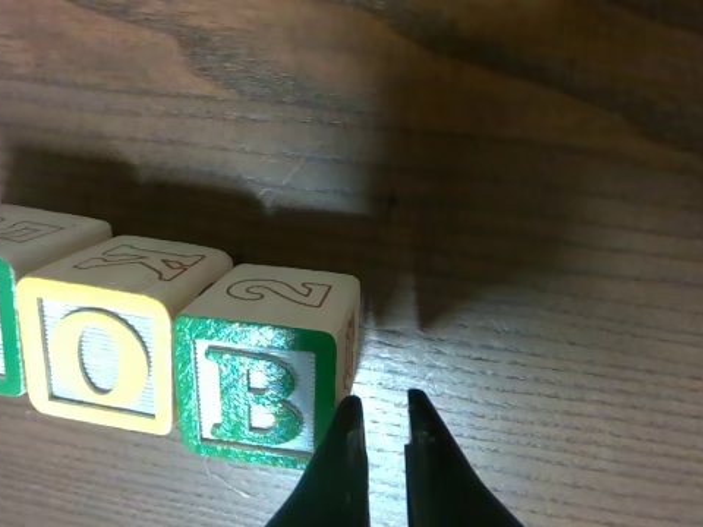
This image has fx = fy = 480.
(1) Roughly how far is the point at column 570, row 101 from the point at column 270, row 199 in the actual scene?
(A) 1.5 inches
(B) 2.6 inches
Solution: B
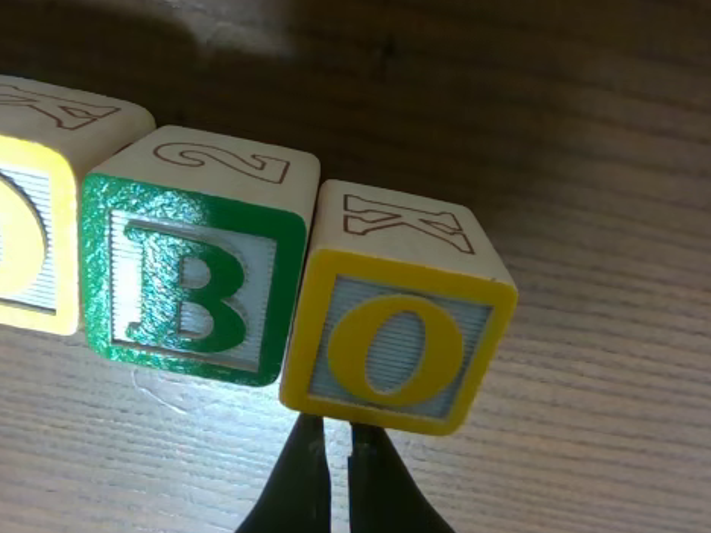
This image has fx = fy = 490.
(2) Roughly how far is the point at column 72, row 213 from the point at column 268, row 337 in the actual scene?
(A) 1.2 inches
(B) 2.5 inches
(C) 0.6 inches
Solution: A
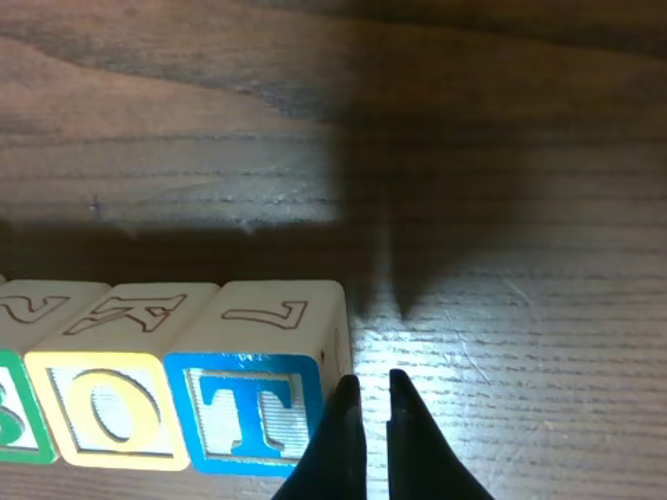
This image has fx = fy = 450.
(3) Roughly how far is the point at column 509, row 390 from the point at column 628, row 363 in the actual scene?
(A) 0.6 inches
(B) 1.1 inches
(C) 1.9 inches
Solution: B
